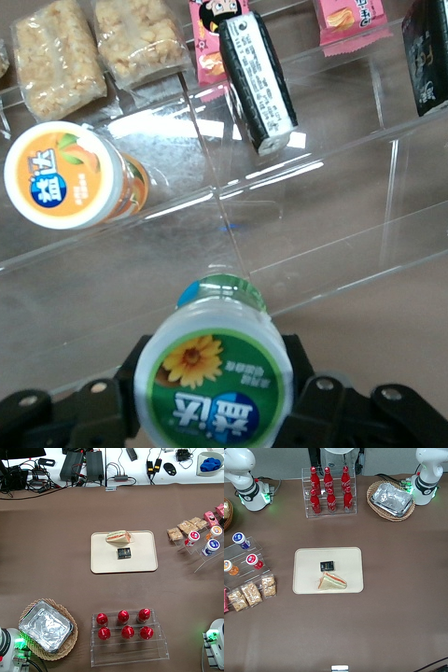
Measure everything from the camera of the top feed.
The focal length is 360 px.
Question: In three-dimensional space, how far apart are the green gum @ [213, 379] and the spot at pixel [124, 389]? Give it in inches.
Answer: 1.1

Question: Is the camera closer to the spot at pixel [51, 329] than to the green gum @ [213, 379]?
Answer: nope

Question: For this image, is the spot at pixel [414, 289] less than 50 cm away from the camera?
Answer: yep

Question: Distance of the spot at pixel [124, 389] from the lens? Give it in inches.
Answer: 4.5

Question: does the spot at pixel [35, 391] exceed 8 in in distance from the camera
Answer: nope

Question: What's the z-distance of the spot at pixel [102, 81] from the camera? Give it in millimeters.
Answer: 307

